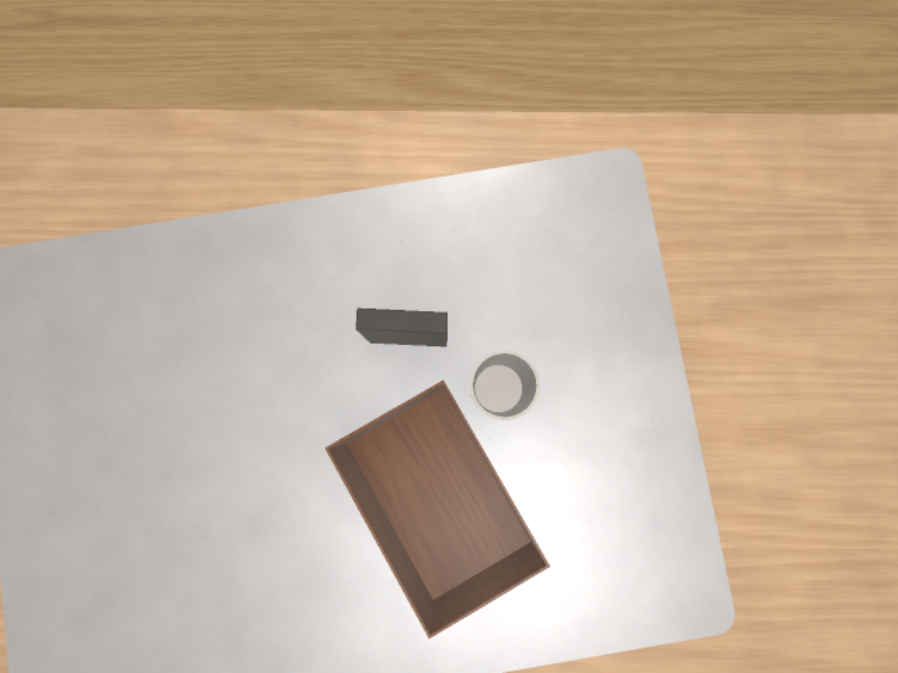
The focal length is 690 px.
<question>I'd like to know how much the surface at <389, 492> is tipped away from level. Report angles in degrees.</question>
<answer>0</answer>
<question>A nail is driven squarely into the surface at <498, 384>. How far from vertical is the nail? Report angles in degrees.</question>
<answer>0</answer>
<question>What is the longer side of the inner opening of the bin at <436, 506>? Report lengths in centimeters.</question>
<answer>12.7</answer>
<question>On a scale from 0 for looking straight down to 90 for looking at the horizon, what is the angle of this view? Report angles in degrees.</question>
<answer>7</answer>
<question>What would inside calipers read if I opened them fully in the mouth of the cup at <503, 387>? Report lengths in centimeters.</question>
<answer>4.1</answer>
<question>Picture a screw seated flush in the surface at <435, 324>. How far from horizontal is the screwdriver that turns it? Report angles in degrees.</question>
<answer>89</answer>
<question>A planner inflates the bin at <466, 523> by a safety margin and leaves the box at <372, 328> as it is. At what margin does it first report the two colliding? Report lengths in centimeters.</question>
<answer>2.9</answer>
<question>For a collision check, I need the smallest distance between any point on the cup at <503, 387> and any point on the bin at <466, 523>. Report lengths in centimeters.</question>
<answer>1.0</answer>
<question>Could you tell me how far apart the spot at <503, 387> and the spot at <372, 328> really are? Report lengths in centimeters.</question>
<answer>12.2</answer>
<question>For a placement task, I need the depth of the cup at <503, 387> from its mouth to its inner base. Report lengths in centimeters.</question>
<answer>5.6</answer>
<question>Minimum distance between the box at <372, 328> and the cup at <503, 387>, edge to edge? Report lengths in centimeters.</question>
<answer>2.6</answer>
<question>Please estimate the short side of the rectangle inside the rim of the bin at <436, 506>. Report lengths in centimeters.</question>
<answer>8.1</answer>
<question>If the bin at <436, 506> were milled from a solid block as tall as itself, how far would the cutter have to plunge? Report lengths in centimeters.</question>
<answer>7.9</answer>
